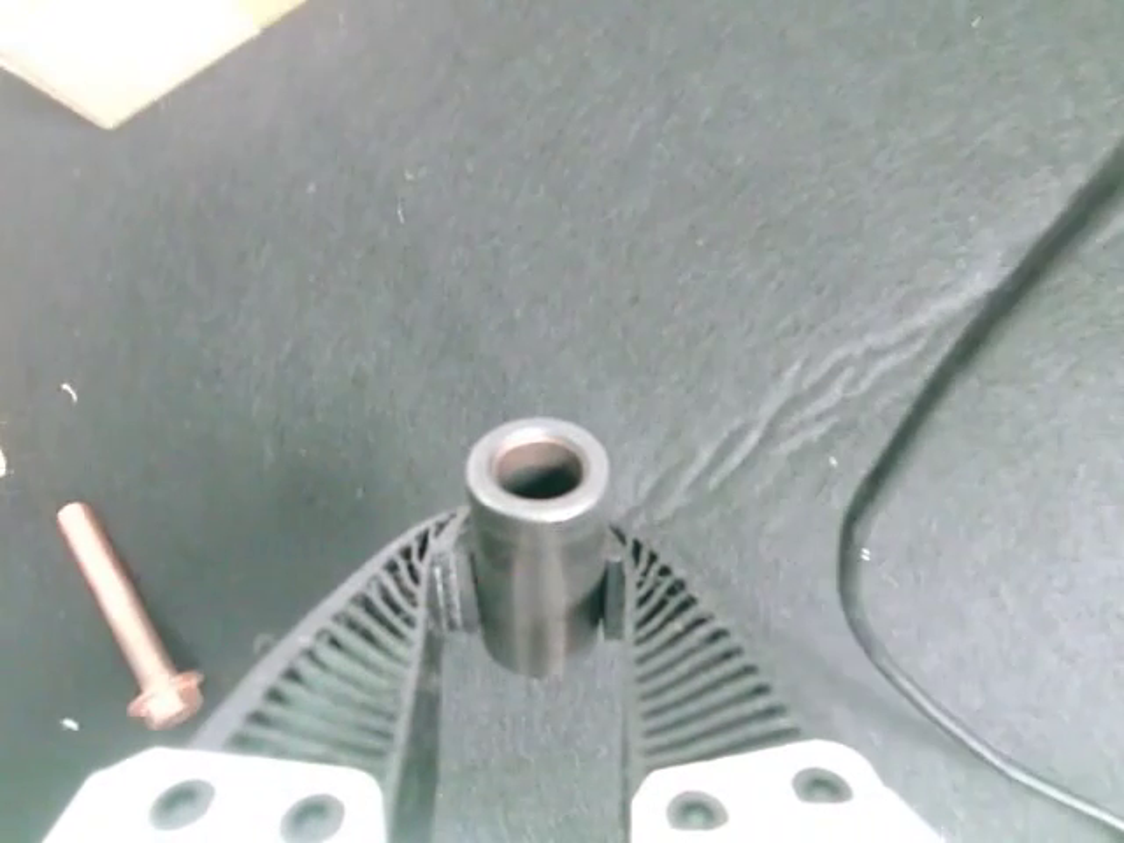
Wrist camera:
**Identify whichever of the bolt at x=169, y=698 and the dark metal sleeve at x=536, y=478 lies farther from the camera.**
bolt

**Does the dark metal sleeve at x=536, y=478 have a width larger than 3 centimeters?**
No.

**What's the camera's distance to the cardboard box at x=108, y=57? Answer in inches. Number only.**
9.0

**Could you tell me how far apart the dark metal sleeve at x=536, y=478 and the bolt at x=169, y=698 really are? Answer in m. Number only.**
0.162

